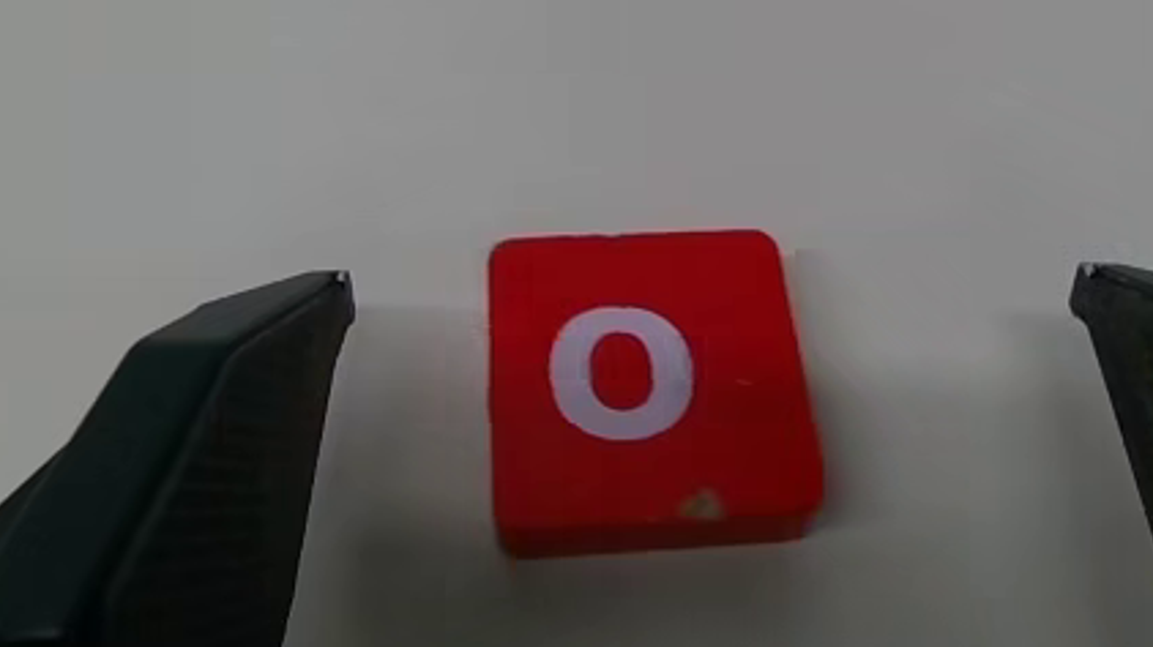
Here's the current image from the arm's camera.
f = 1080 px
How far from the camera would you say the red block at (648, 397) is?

It's roughly 10.2cm from the lens.

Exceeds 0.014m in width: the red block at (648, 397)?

Yes.

